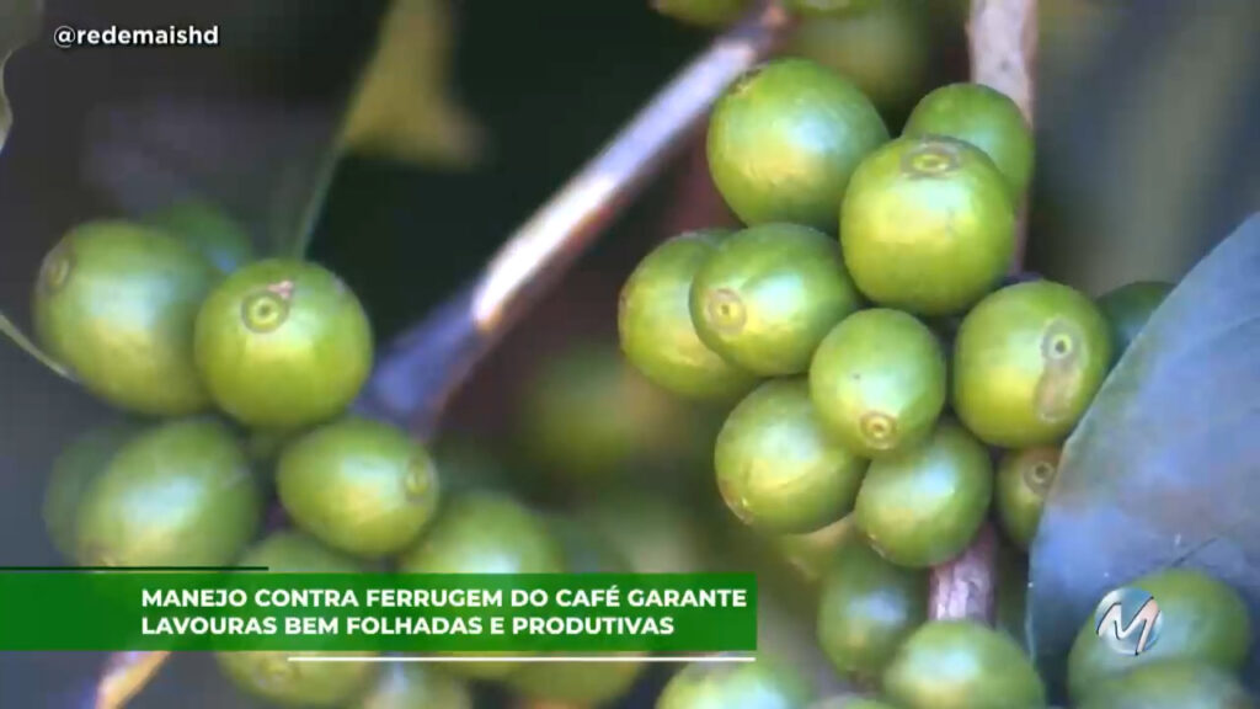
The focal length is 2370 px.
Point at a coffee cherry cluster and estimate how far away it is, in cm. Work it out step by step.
Position in the image: (266, 435)
Edges: (49, 257), (609, 697)
Apparent span = √((609 - 49)² + (697 - 257)²) = 712 px
Real span ≈ 4.6 cm
Distance = focal length · real span / apparent span = 2370 · 4.6 / 712 = 15.3 cm
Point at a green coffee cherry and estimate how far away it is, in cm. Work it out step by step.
Position in the image: (126, 314)
Edges: (79, 225), (176, 415)
Apparent span = √((176 - 79)² + (415 - 225)²) = 213 px
Real span ≈ 1.4 cm
Distance = focal length · real span / apparent span = 2370 · 1.4 / 213 = 15.6 cm
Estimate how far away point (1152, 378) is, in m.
0.144
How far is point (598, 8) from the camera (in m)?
0.169
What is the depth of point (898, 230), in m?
0.139
